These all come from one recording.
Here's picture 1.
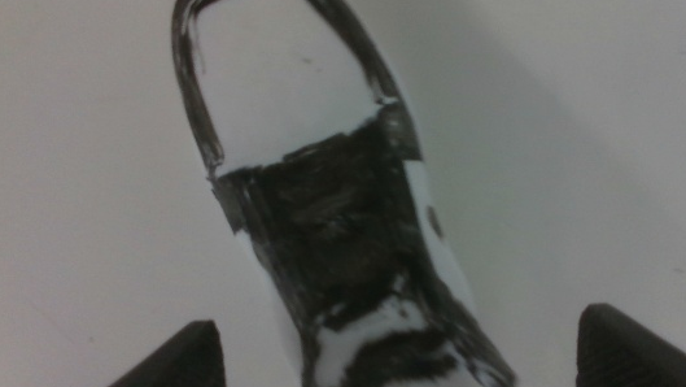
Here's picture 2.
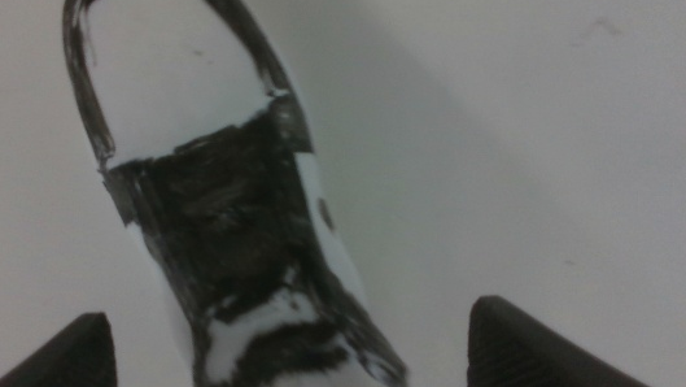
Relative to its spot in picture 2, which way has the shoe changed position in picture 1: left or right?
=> right
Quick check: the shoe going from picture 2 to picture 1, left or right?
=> right
